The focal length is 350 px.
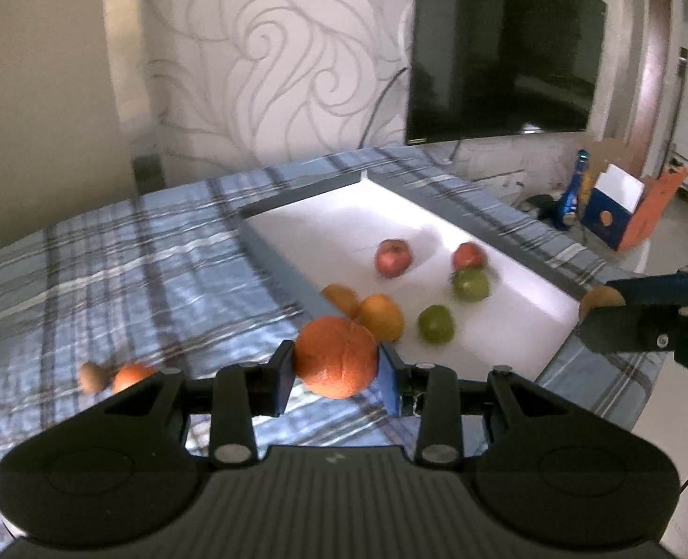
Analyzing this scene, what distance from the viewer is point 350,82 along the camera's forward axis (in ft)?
1.99

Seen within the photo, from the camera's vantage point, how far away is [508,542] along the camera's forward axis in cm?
3.7

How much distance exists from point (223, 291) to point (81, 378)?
0.15 metres

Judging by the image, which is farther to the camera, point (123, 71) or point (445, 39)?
point (445, 39)

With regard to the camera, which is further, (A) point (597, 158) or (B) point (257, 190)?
(A) point (597, 158)

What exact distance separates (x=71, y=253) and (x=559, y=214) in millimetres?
1384

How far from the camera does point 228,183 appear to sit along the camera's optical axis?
0.45 metres

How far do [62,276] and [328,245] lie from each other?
0.31m

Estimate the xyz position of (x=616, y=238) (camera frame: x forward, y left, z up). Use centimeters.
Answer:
(102.4, -103.0, 14.5)

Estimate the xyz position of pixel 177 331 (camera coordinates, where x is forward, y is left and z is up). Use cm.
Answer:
(26.6, 13.8, -4.4)

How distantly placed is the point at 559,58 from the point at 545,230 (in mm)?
746

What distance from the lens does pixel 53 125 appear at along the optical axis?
339 mm

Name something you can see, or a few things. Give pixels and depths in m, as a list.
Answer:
- white tray (286, 273): 0.281 m
- kiwi (91, 376): 0.205 m
- blue plaid cloth (126, 278): 0.315 m
- dark TV (501, 52): 0.623 m

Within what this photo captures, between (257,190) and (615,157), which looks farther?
(615,157)

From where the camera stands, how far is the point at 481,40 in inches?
22.81

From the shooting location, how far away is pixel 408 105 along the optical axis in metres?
0.61

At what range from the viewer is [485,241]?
31.6 centimetres

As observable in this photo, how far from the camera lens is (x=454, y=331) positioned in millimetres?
252
